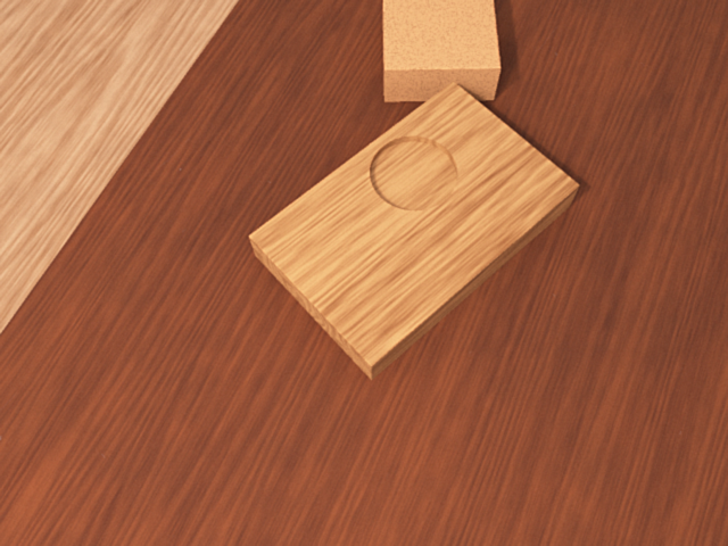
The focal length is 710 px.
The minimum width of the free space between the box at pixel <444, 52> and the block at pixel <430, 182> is 0.4 cm.
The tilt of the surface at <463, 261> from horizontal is 0 degrees.
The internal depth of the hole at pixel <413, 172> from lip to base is 0.6 cm.
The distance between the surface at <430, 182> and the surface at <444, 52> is 9.3 cm.
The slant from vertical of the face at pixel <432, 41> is 90 degrees.
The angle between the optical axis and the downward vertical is 25 degrees.
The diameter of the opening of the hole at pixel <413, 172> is 5.4 cm.
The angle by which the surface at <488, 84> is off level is 90 degrees.
